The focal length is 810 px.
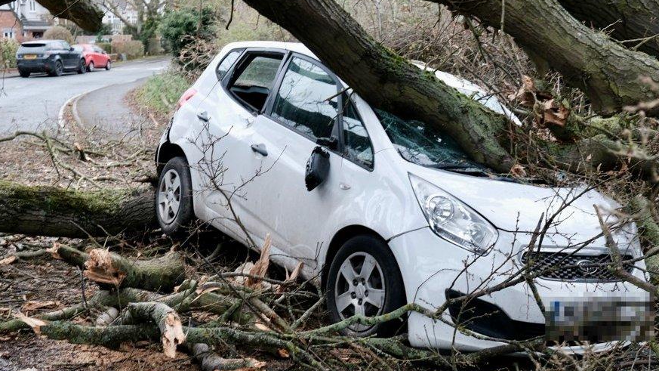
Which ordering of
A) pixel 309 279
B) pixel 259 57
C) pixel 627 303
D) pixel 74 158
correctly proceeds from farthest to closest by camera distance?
1. pixel 74 158
2. pixel 259 57
3. pixel 309 279
4. pixel 627 303

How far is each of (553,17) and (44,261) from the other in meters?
4.56

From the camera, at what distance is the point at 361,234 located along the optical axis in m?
5.04

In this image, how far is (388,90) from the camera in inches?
222

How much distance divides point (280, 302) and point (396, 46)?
247 inches

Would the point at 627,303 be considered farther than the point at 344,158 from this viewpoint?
No

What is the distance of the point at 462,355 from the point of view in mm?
4424

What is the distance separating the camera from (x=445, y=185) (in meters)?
4.85

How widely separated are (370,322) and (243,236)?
6.54 ft

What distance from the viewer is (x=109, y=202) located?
7.09 meters

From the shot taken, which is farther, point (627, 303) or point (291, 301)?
point (291, 301)

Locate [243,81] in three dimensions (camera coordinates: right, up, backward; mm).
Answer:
(-734, 888, -6906)

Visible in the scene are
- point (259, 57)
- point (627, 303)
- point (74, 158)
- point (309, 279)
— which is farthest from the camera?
point (74, 158)

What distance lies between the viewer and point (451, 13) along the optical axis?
17.2 ft

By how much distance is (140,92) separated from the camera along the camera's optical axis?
25.5 metres

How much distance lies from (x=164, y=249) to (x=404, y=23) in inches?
250

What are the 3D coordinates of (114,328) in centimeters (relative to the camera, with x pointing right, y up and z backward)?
(-120, -80, -452)

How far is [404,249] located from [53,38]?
4909 cm

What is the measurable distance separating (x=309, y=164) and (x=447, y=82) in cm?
144

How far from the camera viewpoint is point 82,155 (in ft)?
33.2

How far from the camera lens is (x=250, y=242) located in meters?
5.92

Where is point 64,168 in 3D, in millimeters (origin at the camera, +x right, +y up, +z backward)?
(-3038, 199, -9251)

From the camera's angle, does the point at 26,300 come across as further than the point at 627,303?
Yes
